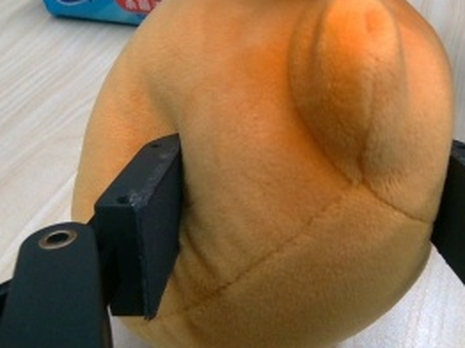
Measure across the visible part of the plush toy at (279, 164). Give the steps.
True size ≈ 8.6 cm
Edges: (89, 123), (439, 199)
Apparent size = sqrt((439 - 89)^2 + (199 - 123)^2) = 358 px
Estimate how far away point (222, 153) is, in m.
0.078
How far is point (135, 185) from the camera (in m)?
0.071
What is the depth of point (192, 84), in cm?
8.4
